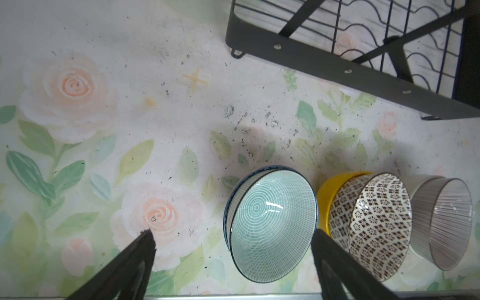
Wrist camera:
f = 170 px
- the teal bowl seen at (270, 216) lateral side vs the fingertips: right
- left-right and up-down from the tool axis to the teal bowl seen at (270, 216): right: 0.051 meters; down: 0.093 meters
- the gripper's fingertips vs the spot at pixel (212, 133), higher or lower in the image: lower
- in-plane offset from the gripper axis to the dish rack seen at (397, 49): right: 0.164 meters; up: 0.092 meters
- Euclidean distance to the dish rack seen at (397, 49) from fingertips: 0.226 meters
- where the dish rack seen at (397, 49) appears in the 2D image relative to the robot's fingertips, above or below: above
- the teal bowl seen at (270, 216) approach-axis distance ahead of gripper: 0.100 meters
